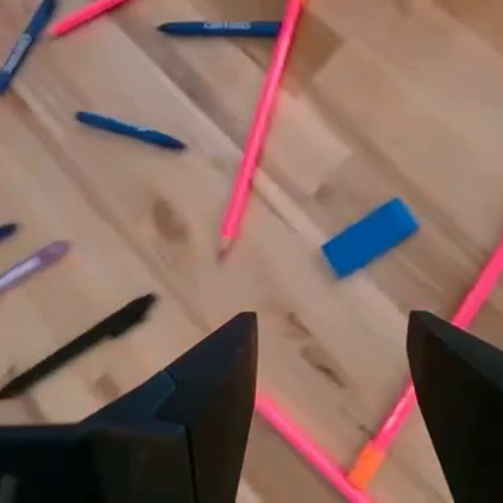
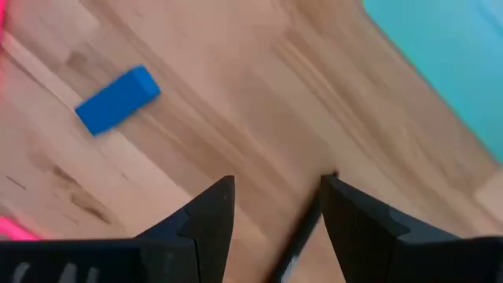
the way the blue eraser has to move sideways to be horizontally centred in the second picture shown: right.
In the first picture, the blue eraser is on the right.
